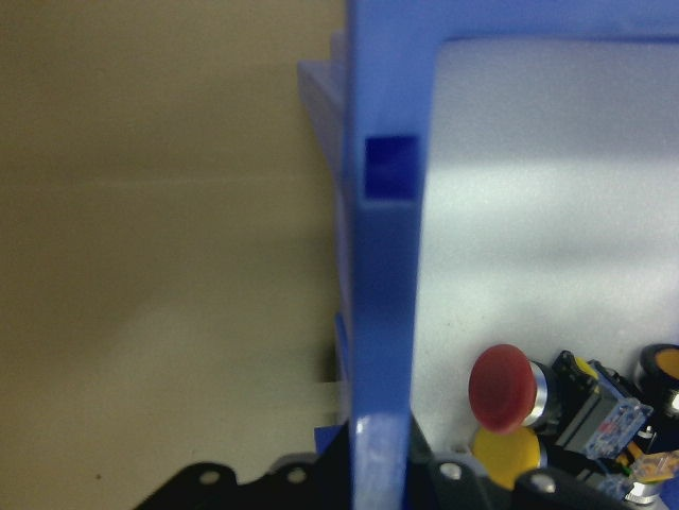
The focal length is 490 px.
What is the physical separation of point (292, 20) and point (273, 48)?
14 millimetres

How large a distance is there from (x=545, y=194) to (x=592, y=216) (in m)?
0.027

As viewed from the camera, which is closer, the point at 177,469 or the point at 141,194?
the point at 141,194

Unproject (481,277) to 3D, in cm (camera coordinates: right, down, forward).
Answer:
(6.6, 1.1, 23.5)

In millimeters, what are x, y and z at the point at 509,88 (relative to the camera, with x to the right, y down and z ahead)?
(69, -68, 203)

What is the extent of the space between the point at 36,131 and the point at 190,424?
0.179 meters

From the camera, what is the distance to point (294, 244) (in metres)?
0.255

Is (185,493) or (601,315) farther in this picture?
(601,315)

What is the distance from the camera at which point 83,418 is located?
0.931 ft

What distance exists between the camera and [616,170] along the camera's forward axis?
0.221 meters

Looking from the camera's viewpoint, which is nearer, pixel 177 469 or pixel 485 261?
pixel 485 261

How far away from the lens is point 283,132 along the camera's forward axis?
9.16 inches

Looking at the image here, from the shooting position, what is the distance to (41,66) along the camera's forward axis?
8.33 inches

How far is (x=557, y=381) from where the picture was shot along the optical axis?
0.235 m

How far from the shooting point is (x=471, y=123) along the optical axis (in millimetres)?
207

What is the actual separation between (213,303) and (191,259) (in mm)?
27

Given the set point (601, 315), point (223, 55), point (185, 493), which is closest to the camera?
point (185, 493)

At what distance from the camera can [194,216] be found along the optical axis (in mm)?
244

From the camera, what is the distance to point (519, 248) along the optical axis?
9.11 inches

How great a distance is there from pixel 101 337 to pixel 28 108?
0.120 meters

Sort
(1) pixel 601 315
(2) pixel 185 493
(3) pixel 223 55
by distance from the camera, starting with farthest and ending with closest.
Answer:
(1) pixel 601 315
(3) pixel 223 55
(2) pixel 185 493

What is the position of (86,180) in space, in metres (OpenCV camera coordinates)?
(-0.122, -0.035, 0.232)

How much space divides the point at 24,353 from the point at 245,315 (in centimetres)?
12.0
